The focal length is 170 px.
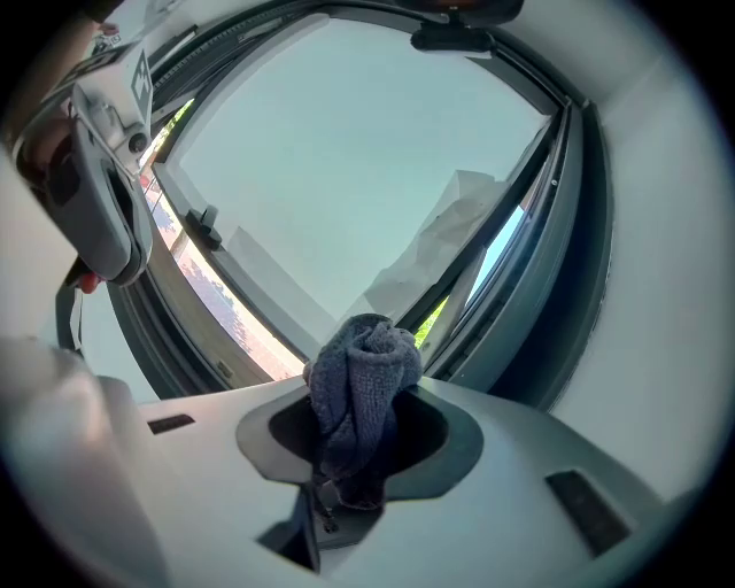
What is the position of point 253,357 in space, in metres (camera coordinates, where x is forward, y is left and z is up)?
(0.218, 0.164, -0.101)

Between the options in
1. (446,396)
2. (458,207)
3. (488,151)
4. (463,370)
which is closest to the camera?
(446,396)

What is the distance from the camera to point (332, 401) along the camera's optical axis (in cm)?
7.1

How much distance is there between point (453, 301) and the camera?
0.189 metres

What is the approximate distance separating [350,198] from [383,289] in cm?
17.0

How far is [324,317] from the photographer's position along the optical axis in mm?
290

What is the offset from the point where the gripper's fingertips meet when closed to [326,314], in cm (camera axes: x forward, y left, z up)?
(18.2, 5.9, 1.0)

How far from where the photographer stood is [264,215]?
0.906ft

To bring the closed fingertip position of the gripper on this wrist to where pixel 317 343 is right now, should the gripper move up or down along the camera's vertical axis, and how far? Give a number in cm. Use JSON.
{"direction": "down", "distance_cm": 4.3}

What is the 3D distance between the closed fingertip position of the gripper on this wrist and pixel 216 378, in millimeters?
123

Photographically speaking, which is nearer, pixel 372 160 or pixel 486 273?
pixel 486 273

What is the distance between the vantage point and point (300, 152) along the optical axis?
25.7 cm

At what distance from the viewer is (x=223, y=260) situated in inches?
10.47

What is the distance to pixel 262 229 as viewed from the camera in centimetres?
28.0

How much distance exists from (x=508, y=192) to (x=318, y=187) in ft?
0.980

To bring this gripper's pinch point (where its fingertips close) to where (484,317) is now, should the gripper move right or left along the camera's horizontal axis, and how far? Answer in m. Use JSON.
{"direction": "right", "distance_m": 0.089}

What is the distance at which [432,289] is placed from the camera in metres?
0.224

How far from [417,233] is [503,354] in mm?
190

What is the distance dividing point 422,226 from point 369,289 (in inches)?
4.83

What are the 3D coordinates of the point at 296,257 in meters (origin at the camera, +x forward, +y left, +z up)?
(0.282, 0.117, 0.053)

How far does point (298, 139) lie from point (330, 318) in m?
0.340

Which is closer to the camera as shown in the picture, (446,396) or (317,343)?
(446,396)

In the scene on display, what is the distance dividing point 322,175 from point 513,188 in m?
0.310

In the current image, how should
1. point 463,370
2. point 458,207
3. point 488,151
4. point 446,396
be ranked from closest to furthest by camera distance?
point 446,396 < point 463,370 < point 458,207 < point 488,151

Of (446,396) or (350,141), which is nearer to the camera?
(446,396)

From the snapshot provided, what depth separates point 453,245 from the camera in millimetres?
201

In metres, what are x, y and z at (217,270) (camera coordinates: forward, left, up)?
(0.248, 0.258, 0.032)
